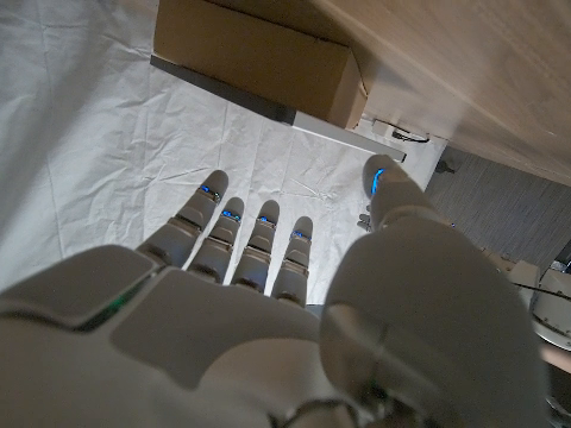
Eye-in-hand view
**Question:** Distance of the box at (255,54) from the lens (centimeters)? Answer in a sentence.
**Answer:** The distance from the camera to the box at (255,54) is 25.7 cm.

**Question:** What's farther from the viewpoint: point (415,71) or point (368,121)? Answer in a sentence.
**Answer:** Of point (415,71) and point (368,121), the more remote from the camera is point (368,121).

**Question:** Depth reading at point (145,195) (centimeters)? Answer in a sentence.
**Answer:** Point (145,195) sits 76.7 cm from the camera.

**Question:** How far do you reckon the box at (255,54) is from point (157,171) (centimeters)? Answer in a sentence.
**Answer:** The distance of the box at (255,54) from point (157,171) is about 59.8 cm.

